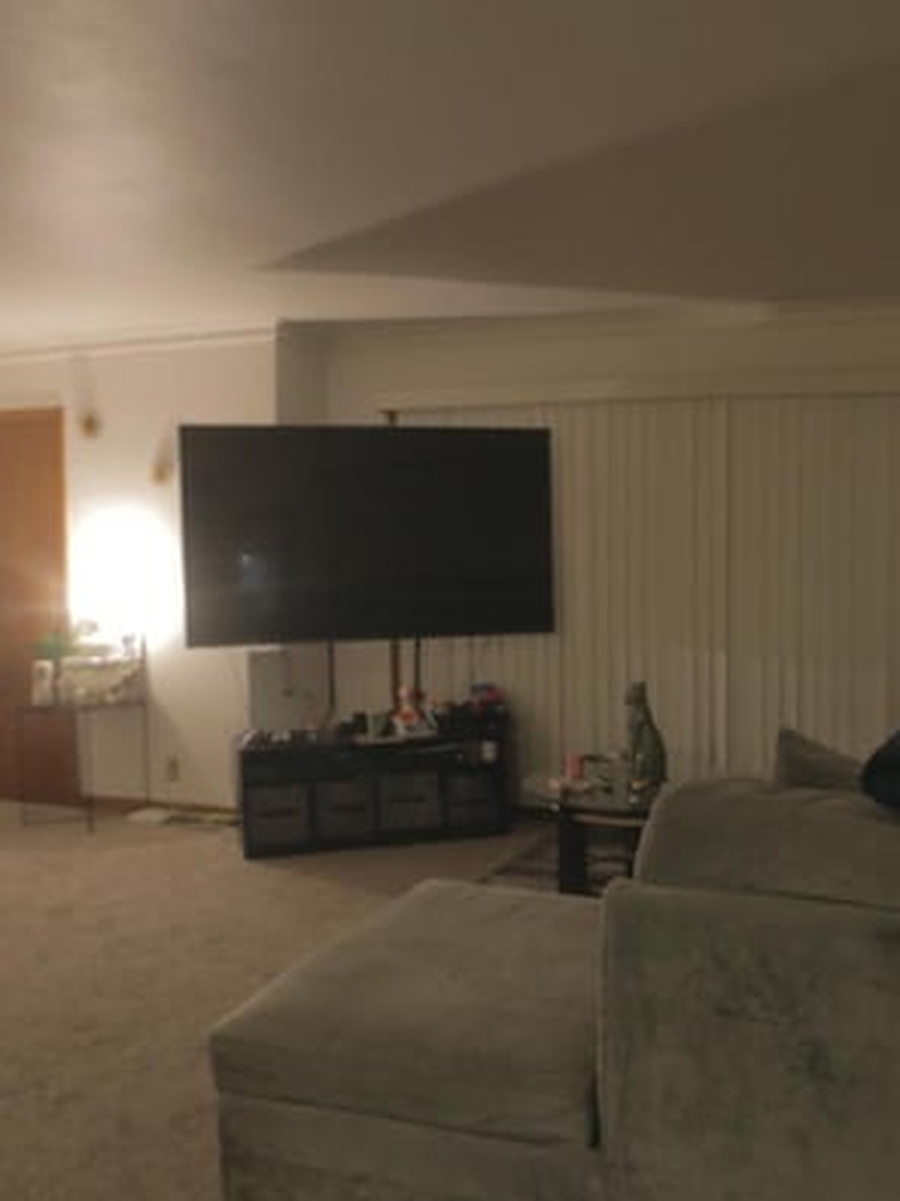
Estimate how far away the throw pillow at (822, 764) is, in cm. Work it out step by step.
Edges: (773, 755), (861, 767)
True span ≈ 17.5 cm
Apparent span = √((861 - 773)² + (767 - 755)²) = 89 px
Focal length ≈ 1060 px
Depth = focal length · true span / apparent span = 1060 · 17.5 / 89 = 208.4 cm
